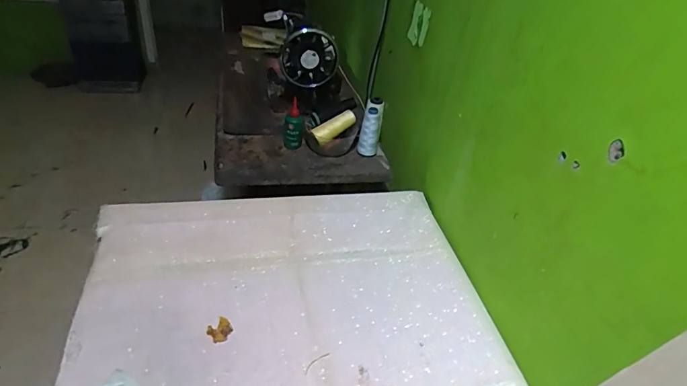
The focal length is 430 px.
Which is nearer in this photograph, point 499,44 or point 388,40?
point 499,44

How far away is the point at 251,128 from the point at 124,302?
490 mm

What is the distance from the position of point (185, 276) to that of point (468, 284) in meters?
0.463

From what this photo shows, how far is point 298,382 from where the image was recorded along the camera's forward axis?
562mm

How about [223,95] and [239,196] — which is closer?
[239,196]

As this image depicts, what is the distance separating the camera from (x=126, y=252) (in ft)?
2.306

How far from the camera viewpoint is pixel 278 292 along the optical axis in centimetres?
68.3

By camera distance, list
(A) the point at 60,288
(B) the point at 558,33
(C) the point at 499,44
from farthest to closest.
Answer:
(A) the point at 60,288
(C) the point at 499,44
(B) the point at 558,33

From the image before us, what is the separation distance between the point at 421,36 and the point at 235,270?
58.2 centimetres

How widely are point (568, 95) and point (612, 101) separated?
0.183 ft

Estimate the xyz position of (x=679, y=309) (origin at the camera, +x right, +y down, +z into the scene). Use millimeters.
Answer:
(323, 112, 417)

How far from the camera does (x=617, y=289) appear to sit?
0.455 m

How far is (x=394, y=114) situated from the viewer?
103.1 cm

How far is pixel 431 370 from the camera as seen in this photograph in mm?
597

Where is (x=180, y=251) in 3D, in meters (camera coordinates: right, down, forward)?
(-0.267, 0.095, 0.712)

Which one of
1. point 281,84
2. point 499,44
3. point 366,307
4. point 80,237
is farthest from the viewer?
point 80,237

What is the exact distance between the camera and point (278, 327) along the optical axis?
0.632 meters

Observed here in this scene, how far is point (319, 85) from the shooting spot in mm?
1019

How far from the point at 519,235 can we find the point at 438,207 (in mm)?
240

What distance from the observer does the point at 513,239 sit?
0.625 m

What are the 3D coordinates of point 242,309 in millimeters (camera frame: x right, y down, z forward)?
(-152, 174, 652)

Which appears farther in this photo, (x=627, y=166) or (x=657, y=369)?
(x=627, y=166)

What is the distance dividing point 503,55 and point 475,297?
372mm
